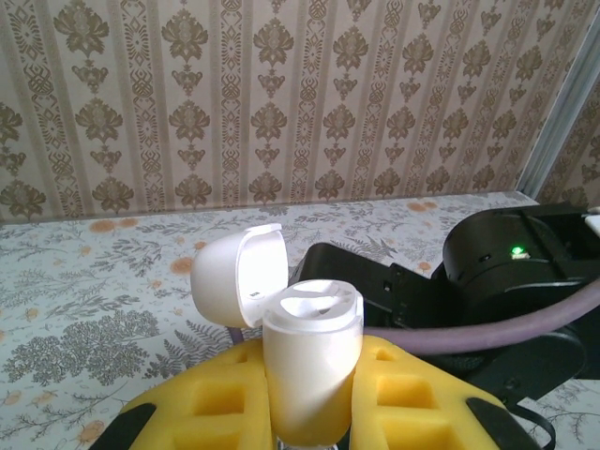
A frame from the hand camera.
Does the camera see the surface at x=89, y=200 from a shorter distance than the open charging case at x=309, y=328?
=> No.
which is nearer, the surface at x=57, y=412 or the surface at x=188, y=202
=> The surface at x=57, y=412.
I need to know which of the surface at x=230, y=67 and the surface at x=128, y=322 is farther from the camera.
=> The surface at x=230, y=67.
